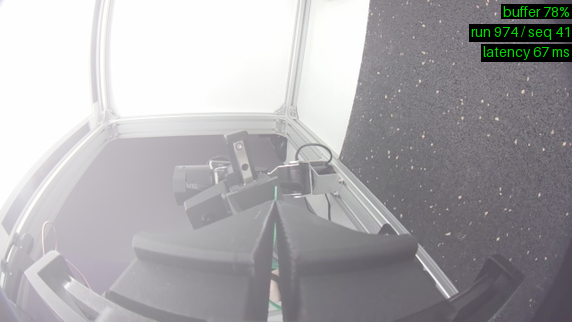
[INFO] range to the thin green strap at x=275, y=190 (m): 0.174
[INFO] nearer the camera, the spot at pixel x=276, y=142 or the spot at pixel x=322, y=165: spot at pixel x=322, y=165
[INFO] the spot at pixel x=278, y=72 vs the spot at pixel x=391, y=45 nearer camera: spot at pixel x=391, y=45
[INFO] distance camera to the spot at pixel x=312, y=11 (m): 0.599
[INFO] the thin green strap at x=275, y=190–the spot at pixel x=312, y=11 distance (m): 0.696
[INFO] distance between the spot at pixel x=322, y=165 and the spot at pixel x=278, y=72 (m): 0.435
